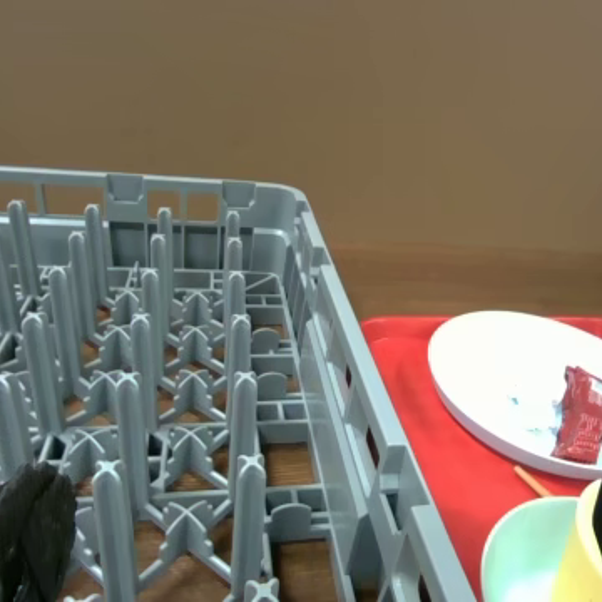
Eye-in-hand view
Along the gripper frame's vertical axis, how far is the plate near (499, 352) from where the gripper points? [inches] 6.5 in down
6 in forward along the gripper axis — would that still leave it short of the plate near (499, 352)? yes
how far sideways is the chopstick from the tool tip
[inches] 4.8 in right
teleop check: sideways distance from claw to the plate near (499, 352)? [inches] 5.4 in right
